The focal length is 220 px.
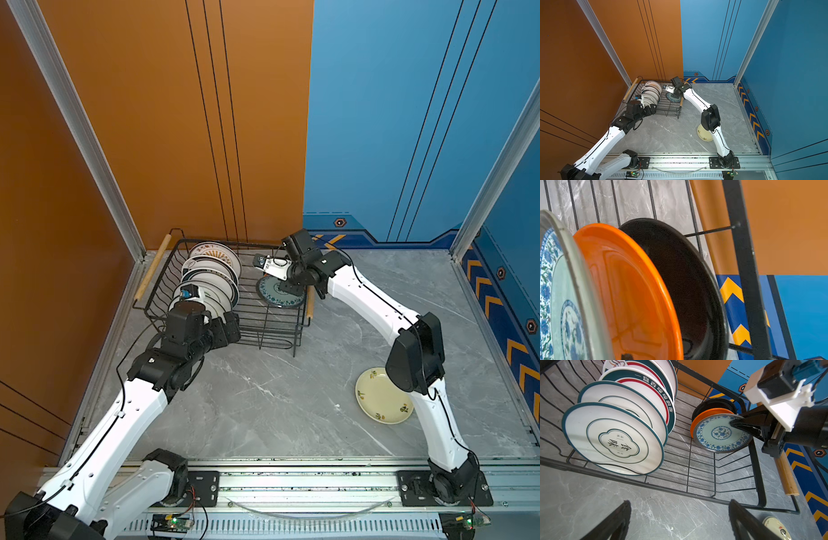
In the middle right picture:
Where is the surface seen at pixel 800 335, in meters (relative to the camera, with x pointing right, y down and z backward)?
(0.157, 0.085, -0.394)

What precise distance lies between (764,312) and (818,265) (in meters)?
0.180

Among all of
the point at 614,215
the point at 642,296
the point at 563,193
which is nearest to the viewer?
the point at 642,296

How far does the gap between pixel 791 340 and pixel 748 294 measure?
24.1 centimetres

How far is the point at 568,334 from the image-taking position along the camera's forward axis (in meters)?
0.129

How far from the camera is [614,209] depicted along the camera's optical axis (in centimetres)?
27.3

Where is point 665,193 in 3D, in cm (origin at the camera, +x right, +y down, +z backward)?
(-2.9, -11.2, -33.9)

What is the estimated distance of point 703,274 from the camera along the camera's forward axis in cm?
17.3

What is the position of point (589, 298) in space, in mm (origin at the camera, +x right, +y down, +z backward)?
(-31, 9, -69)

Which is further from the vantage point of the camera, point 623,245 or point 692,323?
point 692,323

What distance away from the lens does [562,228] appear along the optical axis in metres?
0.082

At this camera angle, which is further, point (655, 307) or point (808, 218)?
point (808, 218)

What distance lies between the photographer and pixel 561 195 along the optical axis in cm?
22.1

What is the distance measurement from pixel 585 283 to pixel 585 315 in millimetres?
10

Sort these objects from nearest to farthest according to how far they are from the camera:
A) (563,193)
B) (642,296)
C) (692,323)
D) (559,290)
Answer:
(559,290) < (642,296) < (692,323) < (563,193)

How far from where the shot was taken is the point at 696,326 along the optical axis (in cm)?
18.4

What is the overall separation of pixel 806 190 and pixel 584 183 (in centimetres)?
27.4

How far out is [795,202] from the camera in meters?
0.327

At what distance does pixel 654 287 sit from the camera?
14.3cm

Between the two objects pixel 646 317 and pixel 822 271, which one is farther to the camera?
pixel 822 271

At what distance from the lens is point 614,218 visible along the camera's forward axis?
0.895ft

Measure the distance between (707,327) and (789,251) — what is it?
222 millimetres

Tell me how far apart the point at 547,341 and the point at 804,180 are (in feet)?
1.087
